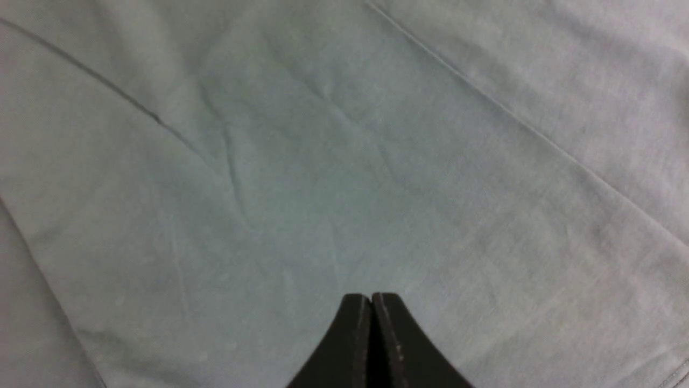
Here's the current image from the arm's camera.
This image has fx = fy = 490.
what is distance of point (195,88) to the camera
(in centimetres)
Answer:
about 21.7 centimetres
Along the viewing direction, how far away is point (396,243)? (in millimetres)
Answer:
about 210 millimetres
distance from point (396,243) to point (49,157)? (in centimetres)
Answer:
about 15.5 centimetres
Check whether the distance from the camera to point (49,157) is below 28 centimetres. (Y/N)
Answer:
Y
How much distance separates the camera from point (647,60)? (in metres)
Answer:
about 0.222 metres
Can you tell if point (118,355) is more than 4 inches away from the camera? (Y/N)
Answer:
Y
